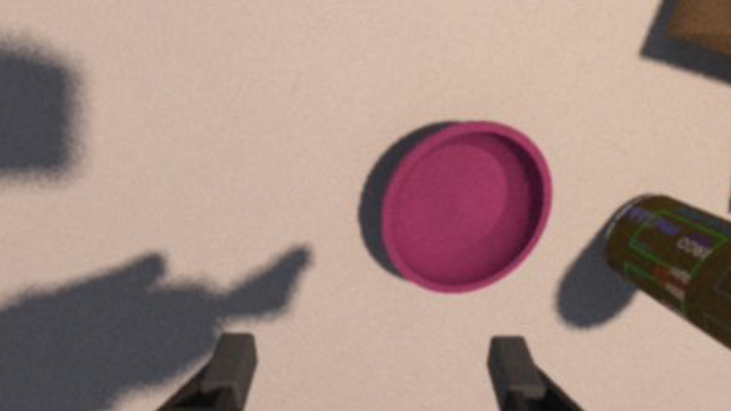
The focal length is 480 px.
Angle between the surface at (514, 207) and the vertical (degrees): 43 deg
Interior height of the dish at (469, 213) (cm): 1.9 cm
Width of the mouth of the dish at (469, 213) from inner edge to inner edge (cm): 7.8 cm
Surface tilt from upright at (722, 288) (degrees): 0 deg
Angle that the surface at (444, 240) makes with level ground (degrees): 0 deg
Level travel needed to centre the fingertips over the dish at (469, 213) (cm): 7.2 cm
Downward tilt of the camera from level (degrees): 66 deg
